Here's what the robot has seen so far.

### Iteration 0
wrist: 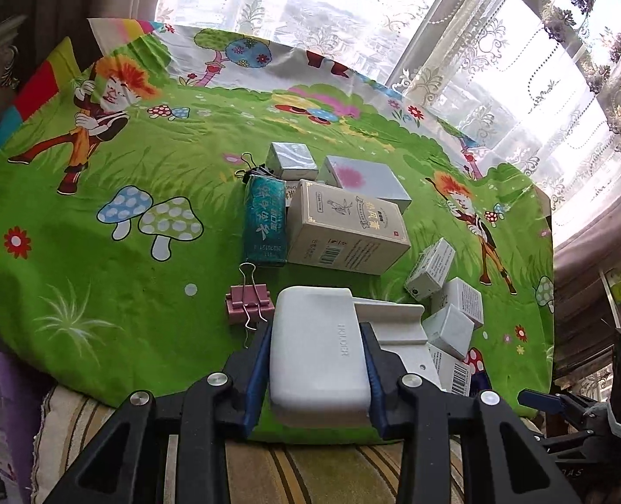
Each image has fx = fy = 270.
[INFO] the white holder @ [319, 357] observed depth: 8.7 cm.
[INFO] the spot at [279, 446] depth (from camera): 14.5 cm.

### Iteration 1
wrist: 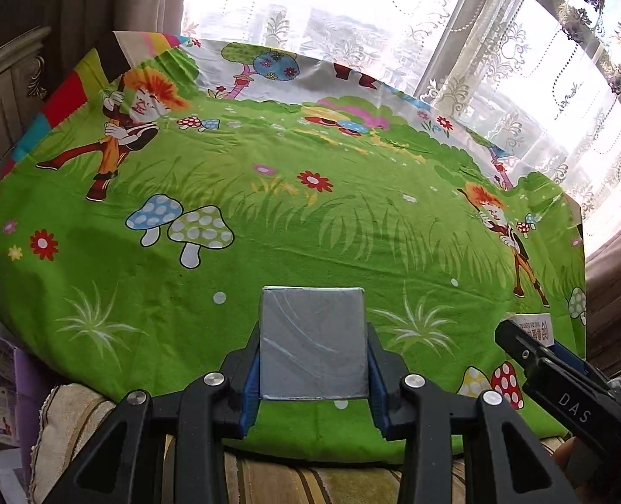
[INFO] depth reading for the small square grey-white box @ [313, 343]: 9.2 cm.
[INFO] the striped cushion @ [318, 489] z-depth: 10.9 cm.
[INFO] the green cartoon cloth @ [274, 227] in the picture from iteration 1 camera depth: 24.0 cm.
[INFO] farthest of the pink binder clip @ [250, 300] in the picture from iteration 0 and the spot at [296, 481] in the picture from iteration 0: The pink binder clip @ [250, 300] in the picture from iteration 0.
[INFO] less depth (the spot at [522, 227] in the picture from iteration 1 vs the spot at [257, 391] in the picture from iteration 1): The spot at [257, 391] in the picture from iteration 1.
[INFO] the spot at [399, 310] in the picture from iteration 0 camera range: 13.5 cm.
